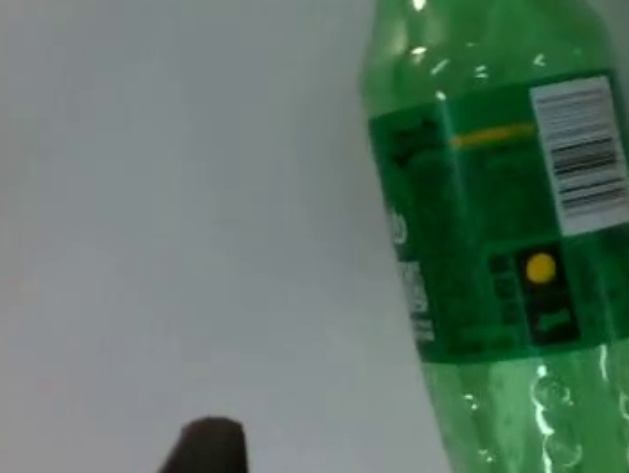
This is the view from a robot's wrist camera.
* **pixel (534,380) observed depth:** 25 cm
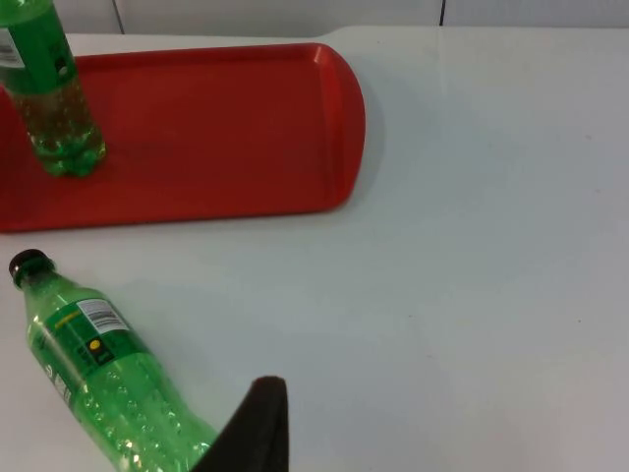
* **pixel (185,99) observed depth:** 63 cm
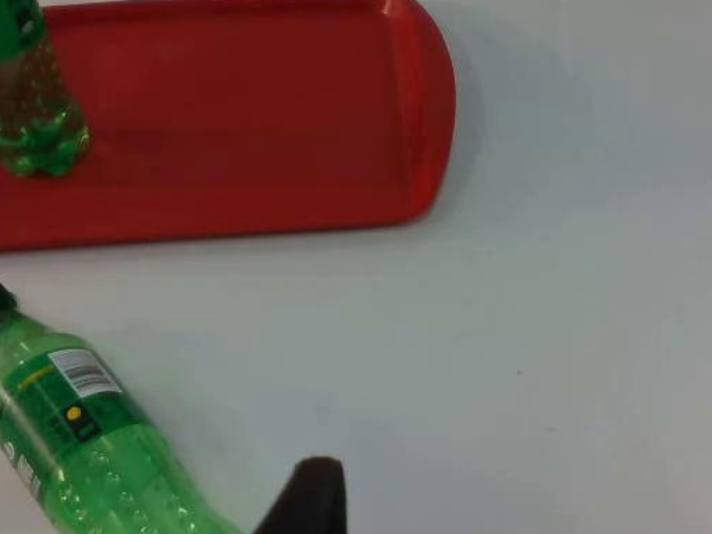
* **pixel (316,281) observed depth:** 50 cm
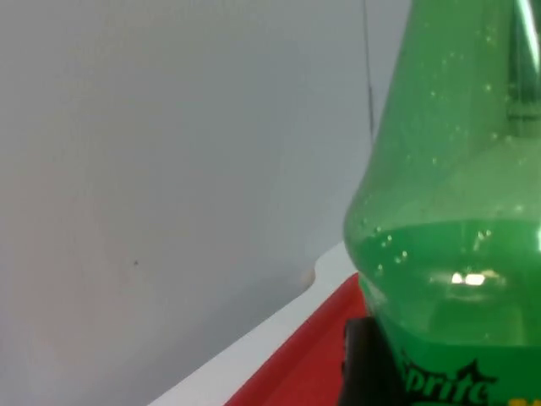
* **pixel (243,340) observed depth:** 35 cm
